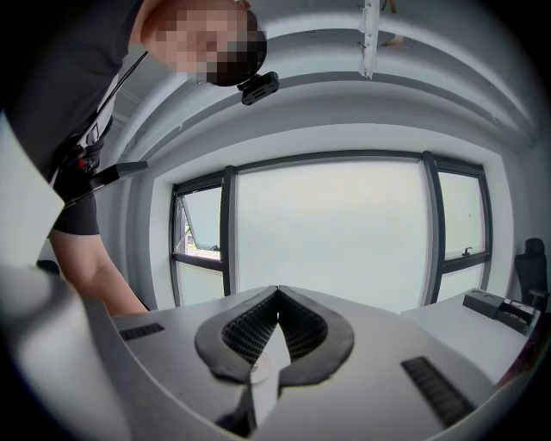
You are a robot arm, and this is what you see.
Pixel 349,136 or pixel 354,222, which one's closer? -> pixel 349,136
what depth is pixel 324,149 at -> ~82.2 cm
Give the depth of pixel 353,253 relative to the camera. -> ~81.8 cm
